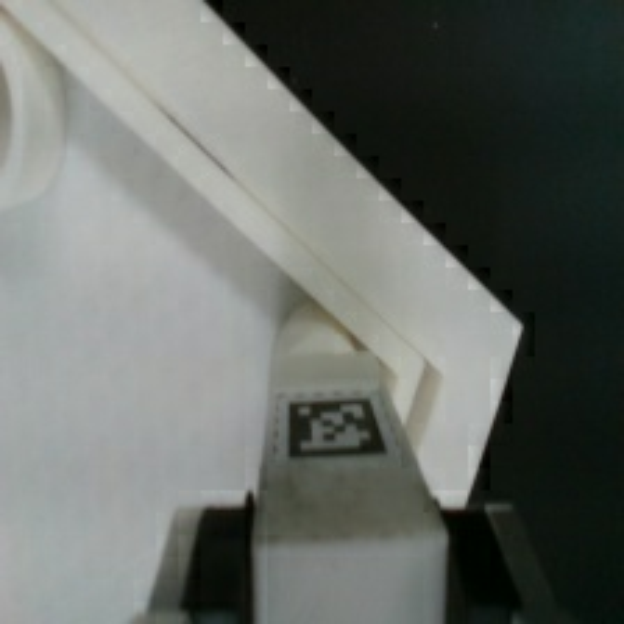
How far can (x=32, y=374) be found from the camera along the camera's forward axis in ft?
0.510

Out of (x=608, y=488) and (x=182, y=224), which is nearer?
(x=182, y=224)

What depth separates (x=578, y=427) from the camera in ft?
0.582

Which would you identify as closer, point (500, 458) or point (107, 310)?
point (107, 310)

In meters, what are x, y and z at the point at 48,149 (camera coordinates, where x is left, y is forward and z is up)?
(0.086, 0.142, 0.029)

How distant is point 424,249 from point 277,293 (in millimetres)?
53

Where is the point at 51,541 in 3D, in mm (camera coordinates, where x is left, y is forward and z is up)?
(97, 162, -49)

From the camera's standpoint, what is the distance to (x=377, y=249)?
134mm

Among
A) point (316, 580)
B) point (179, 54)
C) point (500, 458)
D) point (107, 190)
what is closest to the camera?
point (316, 580)

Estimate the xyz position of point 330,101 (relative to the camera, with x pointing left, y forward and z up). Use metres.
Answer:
(-0.005, 0.156, 0.041)

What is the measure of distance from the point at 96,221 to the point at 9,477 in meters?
0.062

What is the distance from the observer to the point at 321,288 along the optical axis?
13.4 cm

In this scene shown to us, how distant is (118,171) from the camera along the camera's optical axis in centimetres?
15.0

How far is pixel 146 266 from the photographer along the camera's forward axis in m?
0.154

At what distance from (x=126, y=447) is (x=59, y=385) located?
26 millimetres

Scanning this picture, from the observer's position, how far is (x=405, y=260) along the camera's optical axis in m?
0.135

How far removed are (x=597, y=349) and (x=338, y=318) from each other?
11.1cm

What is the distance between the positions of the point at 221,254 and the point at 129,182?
0.110 ft

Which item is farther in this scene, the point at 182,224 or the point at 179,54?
the point at 182,224

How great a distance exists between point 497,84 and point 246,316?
0.102 metres

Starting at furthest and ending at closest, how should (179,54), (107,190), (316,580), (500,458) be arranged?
1. (500,458)
2. (107,190)
3. (179,54)
4. (316,580)

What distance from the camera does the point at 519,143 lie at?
163 millimetres

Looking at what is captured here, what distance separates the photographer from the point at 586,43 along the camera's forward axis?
161mm
